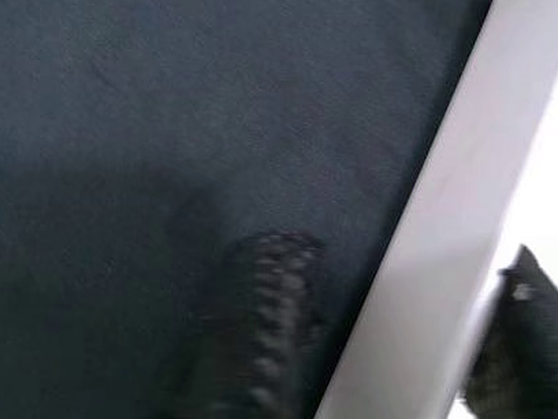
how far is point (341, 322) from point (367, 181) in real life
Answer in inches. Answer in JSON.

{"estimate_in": 1.3}

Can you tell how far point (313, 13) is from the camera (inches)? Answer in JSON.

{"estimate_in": 5.0}

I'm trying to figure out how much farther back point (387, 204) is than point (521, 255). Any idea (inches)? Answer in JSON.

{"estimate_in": 2.2}

